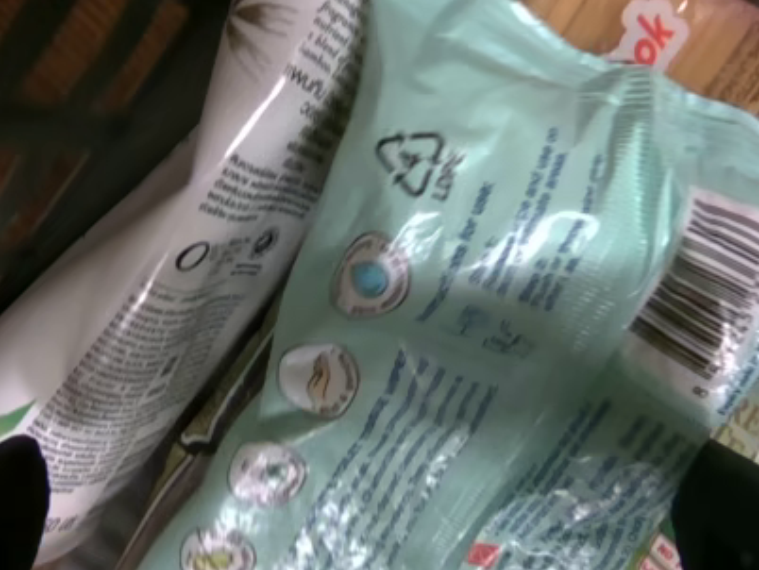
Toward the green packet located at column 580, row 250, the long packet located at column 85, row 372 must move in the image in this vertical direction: up.
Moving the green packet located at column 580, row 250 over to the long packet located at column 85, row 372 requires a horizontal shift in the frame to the left.
